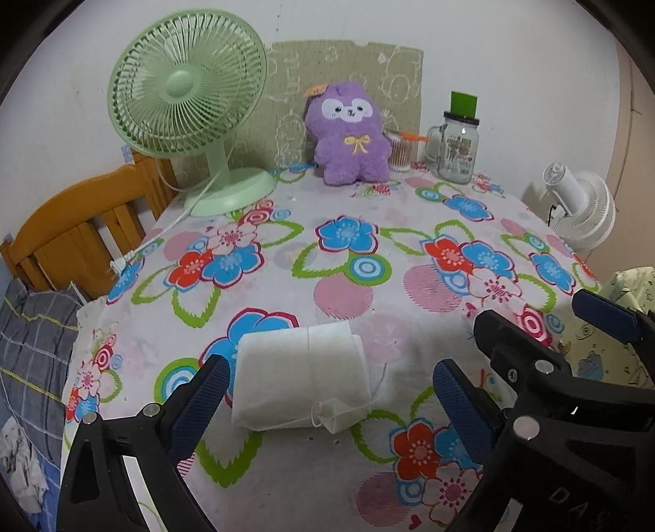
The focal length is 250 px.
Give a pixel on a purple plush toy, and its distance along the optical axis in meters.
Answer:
(348, 134), 0.382 meters

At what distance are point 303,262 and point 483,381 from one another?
0.21 meters

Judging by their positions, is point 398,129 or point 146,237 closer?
point 146,237

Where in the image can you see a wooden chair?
(81,233)

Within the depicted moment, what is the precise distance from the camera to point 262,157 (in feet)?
1.65

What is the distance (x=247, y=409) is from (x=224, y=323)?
9.6 cm

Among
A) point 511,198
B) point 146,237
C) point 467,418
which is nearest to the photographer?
point 467,418

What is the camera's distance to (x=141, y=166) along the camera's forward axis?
0.40 m

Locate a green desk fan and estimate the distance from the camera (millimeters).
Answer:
(192,118), 242 millimeters

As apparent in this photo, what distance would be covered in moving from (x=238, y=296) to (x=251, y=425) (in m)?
0.13

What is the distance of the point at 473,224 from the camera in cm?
31.9

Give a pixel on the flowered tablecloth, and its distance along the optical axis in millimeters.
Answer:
(348,262), 264 millimeters

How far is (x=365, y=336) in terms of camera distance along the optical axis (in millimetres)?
194

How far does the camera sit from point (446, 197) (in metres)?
0.39

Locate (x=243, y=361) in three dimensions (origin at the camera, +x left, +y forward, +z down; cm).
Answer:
(5.8, 15.8, 6.4)

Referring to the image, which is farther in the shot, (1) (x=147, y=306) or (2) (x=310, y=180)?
(2) (x=310, y=180)

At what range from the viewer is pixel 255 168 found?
46.4cm

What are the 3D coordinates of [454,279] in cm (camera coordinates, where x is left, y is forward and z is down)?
(-13.0, 23.7, 1.2)

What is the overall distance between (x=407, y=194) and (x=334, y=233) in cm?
16.6

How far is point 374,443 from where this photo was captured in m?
0.13

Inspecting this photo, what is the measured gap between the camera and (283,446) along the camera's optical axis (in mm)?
129

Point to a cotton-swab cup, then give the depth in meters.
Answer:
(401,151), 0.450 meters
